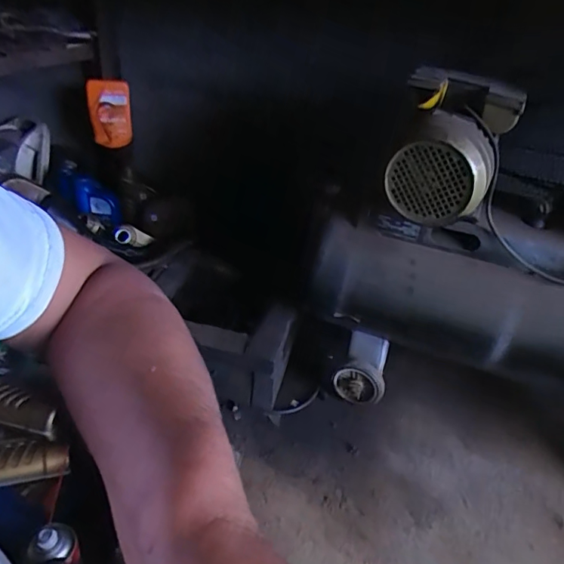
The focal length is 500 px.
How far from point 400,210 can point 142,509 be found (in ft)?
2.319

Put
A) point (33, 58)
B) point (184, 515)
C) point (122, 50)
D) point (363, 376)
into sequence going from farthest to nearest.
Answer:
point (122, 50) > point (33, 58) > point (363, 376) > point (184, 515)

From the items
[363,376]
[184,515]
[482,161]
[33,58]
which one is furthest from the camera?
[33,58]

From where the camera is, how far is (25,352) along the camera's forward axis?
84.0 centimetres

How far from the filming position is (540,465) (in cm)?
102.2

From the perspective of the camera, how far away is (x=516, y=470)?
1018 millimetres

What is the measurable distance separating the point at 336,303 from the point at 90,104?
0.952 metres

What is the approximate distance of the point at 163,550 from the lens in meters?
0.177

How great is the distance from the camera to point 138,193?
1546 mm

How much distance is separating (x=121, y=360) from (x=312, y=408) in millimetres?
851

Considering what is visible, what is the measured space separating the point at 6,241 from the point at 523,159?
1052 mm

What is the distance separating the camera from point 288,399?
1.146 m

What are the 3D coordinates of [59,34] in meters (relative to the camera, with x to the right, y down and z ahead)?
(-0.593, -0.660, 1.339)

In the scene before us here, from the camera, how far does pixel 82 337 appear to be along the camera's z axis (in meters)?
0.310

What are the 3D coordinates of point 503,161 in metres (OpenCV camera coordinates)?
(0.489, -0.266, 1.084)

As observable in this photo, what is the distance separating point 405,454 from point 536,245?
48.6cm

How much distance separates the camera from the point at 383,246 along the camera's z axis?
3.064 feet

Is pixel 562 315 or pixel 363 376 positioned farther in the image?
pixel 363 376

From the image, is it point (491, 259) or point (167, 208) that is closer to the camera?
point (491, 259)

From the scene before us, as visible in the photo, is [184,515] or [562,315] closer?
[184,515]

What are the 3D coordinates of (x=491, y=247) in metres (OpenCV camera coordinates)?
(0.376, -0.062, 0.886)

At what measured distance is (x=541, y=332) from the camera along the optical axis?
34.12 inches

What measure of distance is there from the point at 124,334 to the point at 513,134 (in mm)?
984
